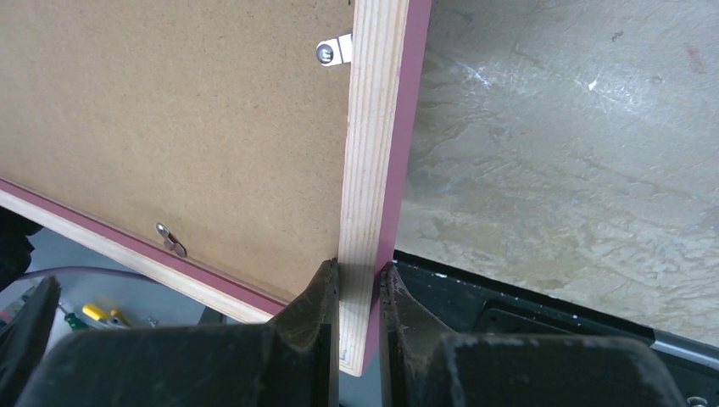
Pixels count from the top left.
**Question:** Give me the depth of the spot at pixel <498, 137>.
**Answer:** 22.3 cm

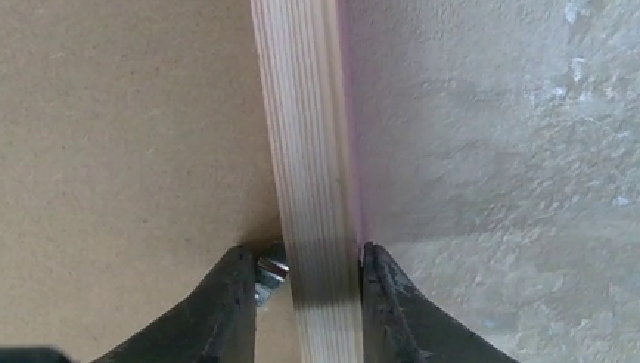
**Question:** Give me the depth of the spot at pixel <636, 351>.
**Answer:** 16.8 cm

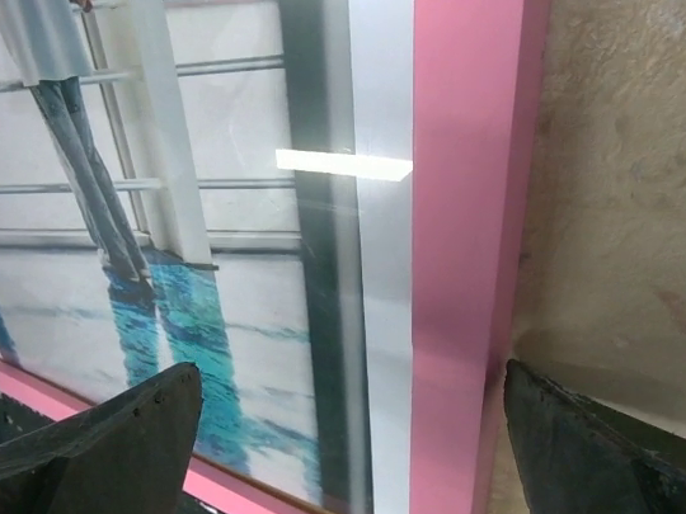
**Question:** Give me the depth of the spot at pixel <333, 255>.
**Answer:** 15.4 cm

